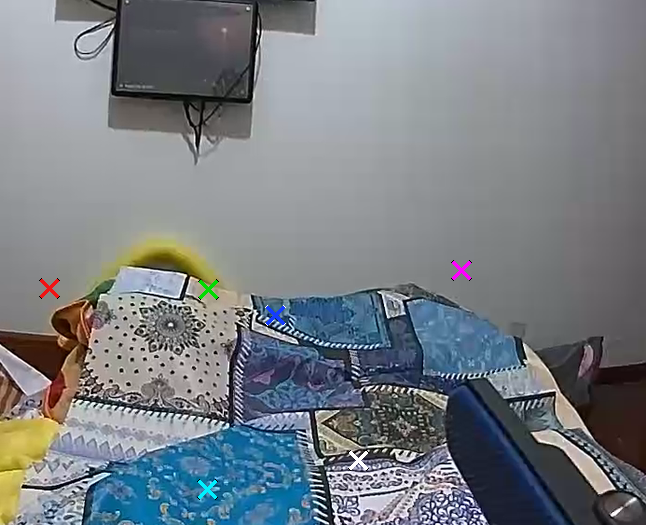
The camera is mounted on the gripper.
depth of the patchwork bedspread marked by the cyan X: 0.52 m
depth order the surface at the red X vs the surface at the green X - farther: The surface at the red X
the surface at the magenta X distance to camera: 1.93 m
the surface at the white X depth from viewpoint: 0.60 m
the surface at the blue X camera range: 1.01 m
